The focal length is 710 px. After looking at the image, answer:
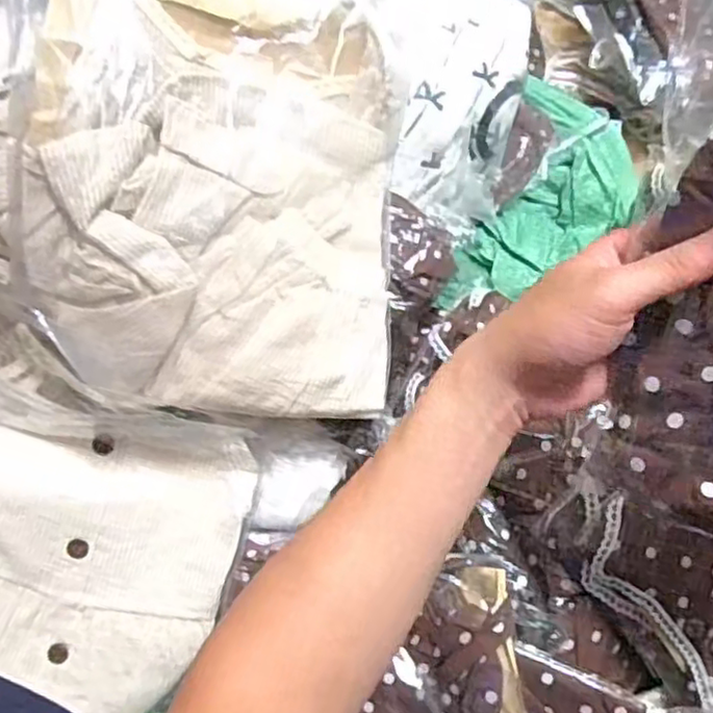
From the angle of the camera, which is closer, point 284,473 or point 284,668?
point 284,668

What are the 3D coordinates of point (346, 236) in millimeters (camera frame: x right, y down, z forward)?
(-7, -88, 537)

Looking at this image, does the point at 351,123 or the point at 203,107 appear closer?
the point at 203,107

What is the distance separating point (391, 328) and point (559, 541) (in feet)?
0.66

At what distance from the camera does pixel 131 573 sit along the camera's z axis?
565 millimetres

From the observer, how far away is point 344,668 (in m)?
0.35

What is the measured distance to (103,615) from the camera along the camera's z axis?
55.5cm

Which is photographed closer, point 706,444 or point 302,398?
point 706,444

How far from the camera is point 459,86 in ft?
1.92

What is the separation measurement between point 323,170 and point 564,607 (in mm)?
354

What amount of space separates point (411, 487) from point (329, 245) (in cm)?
22.5

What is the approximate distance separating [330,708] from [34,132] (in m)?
0.35

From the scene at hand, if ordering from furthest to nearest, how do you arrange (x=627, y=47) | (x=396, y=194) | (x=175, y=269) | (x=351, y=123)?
(x=627, y=47) → (x=396, y=194) → (x=351, y=123) → (x=175, y=269)

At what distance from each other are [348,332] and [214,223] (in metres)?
0.12

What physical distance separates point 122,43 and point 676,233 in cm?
33.1

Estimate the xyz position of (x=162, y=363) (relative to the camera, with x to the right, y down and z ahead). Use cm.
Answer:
(-13.2, 0.6, 49.3)

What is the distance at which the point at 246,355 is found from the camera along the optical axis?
500mm

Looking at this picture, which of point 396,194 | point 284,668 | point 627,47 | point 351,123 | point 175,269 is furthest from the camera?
point 627,47

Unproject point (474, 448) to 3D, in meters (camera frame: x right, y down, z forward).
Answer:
(0.061, 0.048, 0.367)

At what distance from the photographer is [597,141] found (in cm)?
73.4

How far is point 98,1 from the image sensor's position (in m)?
0.44

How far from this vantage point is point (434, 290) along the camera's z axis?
57.2 cm

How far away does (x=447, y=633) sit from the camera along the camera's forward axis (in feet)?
1.60
